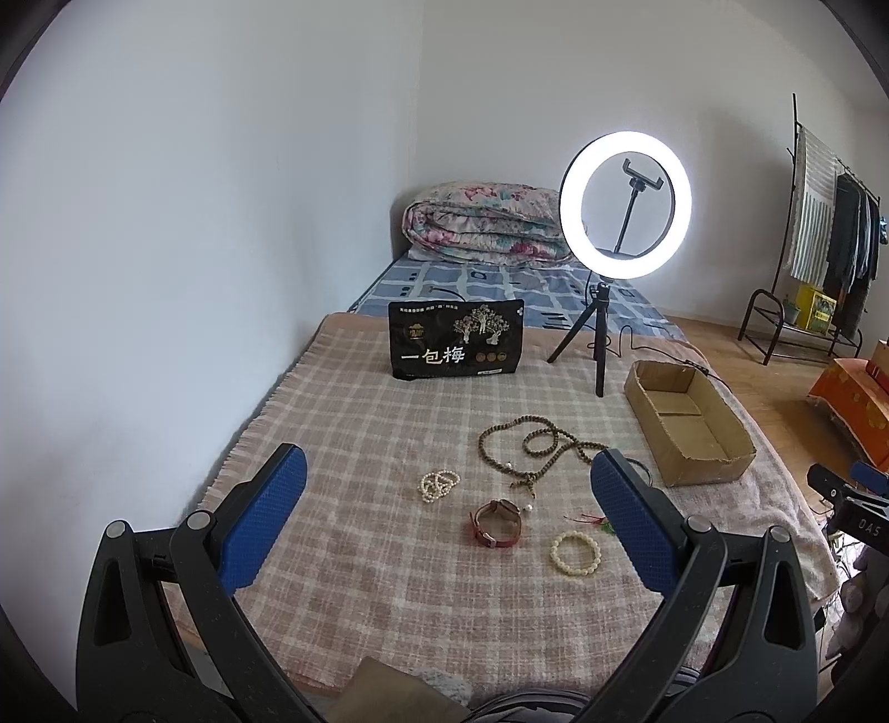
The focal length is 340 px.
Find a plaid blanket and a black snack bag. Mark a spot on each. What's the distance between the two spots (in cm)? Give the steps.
Plaid blanket: at (381, 573), depth ≈ 30.4 cm
Black snack bag: at (433, 337), depth ≈ 59.2 cm
Gap across the image ≈ 26.3 cm
Depth gap = 59.2 - 30.4 = 28.8 cm
Total distance = √(gap across the image² + depth gap²) = √(26.3² + 28.8²) = 39.0 cm
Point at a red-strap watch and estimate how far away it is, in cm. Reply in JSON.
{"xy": [504, 508], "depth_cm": 37.0}
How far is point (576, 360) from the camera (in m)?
0.700
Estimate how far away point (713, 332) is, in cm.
168.9
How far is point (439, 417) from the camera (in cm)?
52.9
